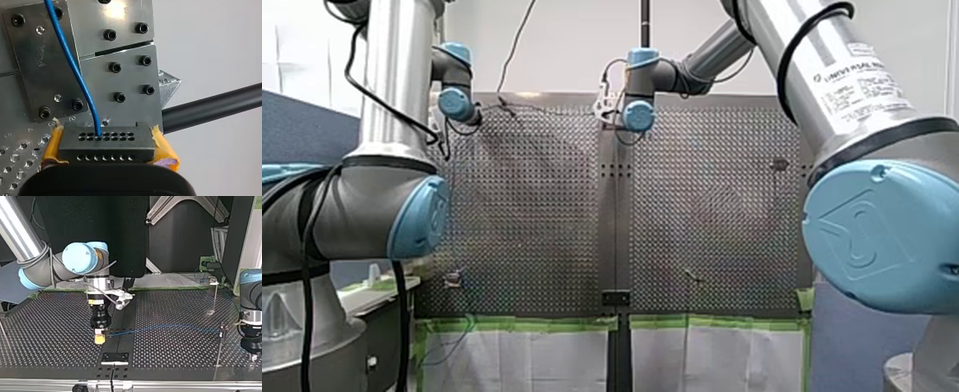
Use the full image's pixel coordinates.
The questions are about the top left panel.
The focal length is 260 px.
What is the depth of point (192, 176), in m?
0.350
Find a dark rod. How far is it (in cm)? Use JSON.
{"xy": [220, 103], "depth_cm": 32.5}
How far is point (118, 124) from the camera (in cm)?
26.1
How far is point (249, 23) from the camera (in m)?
0.308
